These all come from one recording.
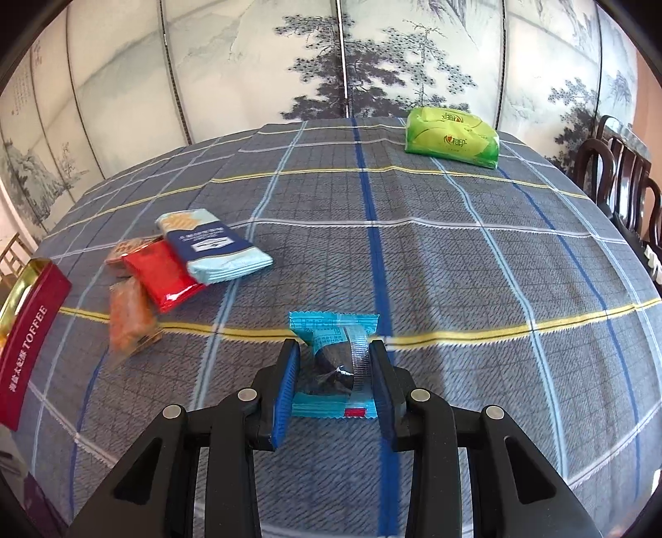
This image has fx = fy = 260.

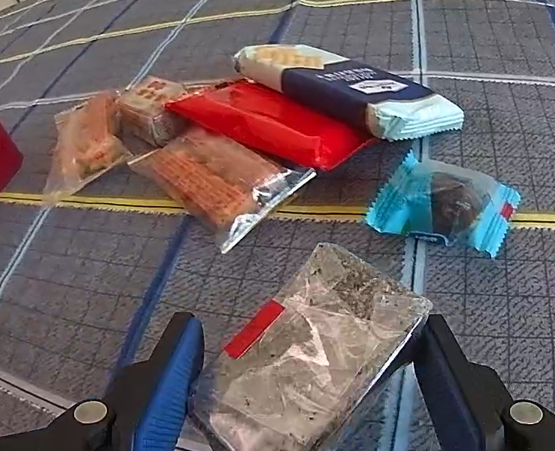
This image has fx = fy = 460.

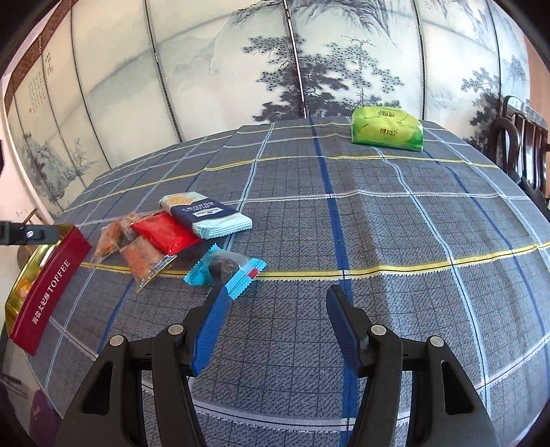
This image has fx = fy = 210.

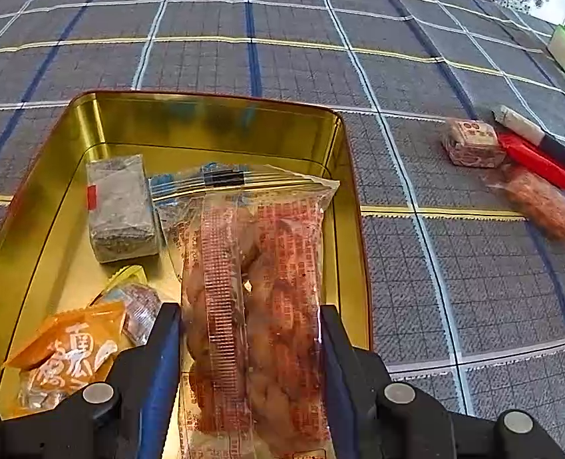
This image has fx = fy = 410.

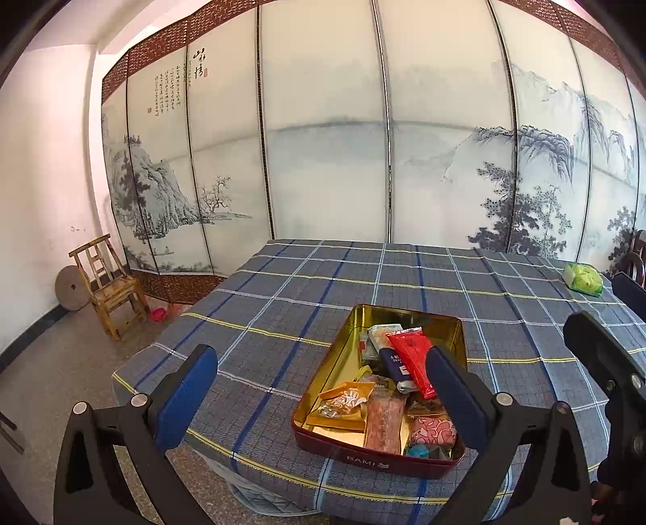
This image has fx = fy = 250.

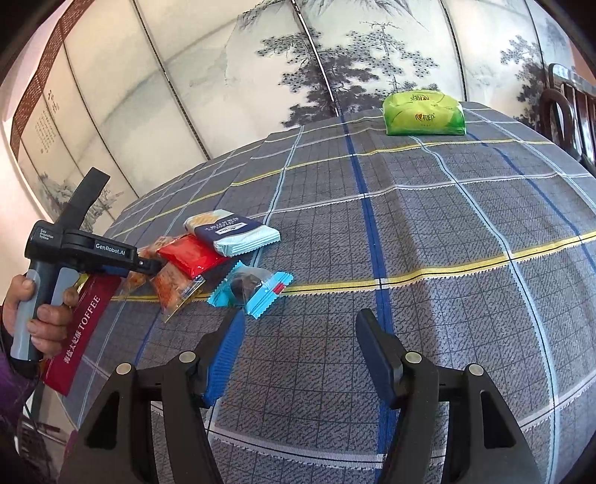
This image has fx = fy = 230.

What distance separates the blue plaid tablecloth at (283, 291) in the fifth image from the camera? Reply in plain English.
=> From where the picture was taken, the blue plaid tablecloth at (283, 291) in the fifth image is about 54.9 cm away.
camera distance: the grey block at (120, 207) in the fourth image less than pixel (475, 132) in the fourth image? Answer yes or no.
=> yes
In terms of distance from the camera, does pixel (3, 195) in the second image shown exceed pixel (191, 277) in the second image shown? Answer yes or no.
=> yes
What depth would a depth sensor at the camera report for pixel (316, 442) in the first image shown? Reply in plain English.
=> Pixel (316, 442) in the first image shown has a depth from the camera of 10.4 cm.
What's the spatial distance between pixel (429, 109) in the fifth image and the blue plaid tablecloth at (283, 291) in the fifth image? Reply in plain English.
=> The vector from pixel (429, 109) in the fifth image to the blue plaid tablecloth at (283, 291) in the fifth image has a length of 78.5 cm.
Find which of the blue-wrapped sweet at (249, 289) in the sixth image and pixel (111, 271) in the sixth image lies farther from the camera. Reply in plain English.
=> Between the blue-wrapped sweet at (249, 289) in the sixth image and pixel (111, 271) in the sixth image, the more distant from the lens is pixel (111, 271) in the sixth image.
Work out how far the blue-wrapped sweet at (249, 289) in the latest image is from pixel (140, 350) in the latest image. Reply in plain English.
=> The estimated distance from pixel (140, 350) in the latest image to the blue-wrapped sweet at (249, 289) in the latest image is 14.4 cm.
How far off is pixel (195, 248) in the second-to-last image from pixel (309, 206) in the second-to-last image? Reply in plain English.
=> The vector from pixel (309, 206) in the second-to-last image to pixel (195, 248) in the second-to-last image has a length of 78.8 cm.
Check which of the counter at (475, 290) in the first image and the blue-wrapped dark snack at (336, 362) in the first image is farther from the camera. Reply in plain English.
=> Looking at the counter at (475, 290) in the first image and the blue-wrapped dark snack at (336, 362) in the first image, the one further back is the counter.
